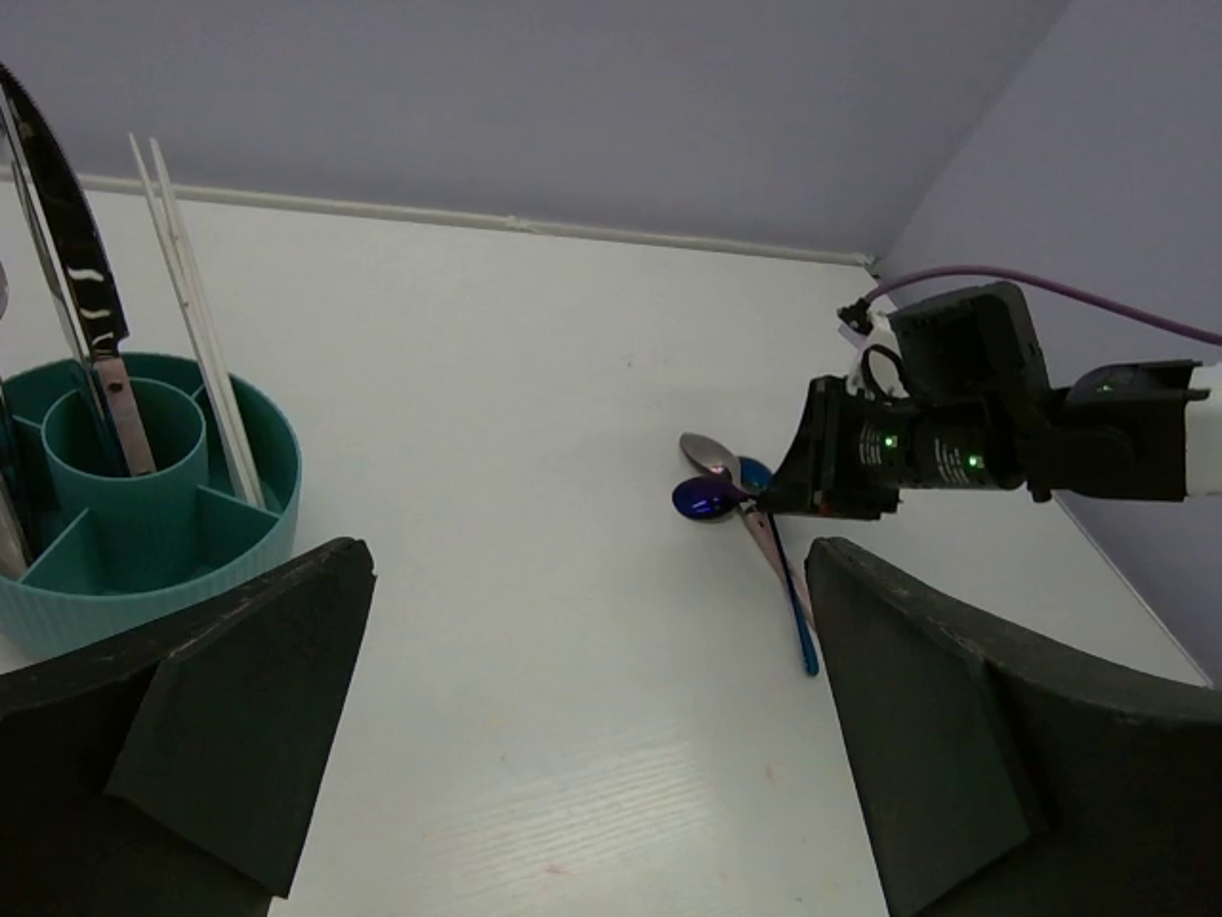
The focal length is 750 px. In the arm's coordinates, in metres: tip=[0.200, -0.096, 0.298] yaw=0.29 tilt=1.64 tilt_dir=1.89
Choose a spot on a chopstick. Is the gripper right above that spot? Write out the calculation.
Chopstick: at (167, 218)
Going straight down, the gripper lands at: (392, 906)
Error right in the picture ≈ -0.188 m
Error up in the picture ≈ 0.263 m
Picture right, in the arm's axes = (cos(yaw), sin(yaw)) = (cos(0.29), sin(0.29)) = (0.958, 0.286)
Picture up, in the arm's axes = (-sin(yaw), cos(yaw)) = (-0.286, 0.958)
Move = error right · picture right + error up · picture up = -0.188 · (0.958, 0.286) + 0.263 · (-0.286, 0.958) = (-0.255, 0.198) m
Target = tip + move = (0.200, -0.096) + (-0.255, 0.198) = (-0.055, 0.102) m
Length of the move = √((-0.255)² + 0.198²) = 0.323 m
Lined up (within 0.02 m)? 0.323 ≥ 0.02, so no
